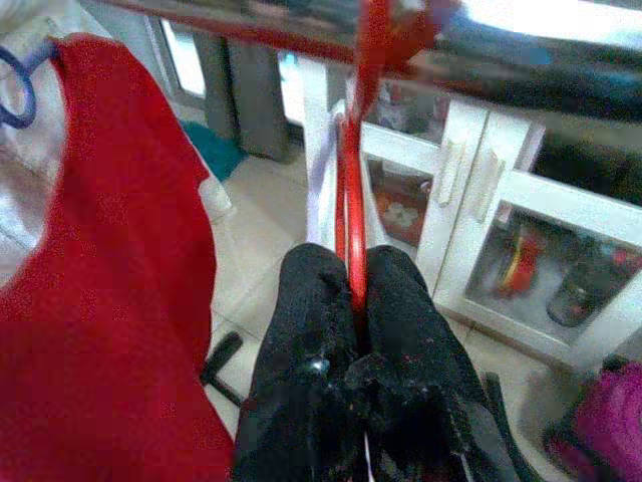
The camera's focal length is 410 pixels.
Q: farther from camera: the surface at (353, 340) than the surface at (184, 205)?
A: No.
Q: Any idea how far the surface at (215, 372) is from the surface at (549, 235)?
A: Roughly 79.5 cm.
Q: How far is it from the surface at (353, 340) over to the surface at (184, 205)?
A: Roughly 40.1 cm.
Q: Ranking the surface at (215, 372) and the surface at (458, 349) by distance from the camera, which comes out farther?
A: The surface at (215, 372).
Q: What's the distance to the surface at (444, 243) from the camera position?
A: Roughly 90.7 cm.
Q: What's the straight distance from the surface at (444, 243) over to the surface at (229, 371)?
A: Roughly 58.6 cm.
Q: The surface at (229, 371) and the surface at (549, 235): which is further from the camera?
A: The surface at (229, 371).
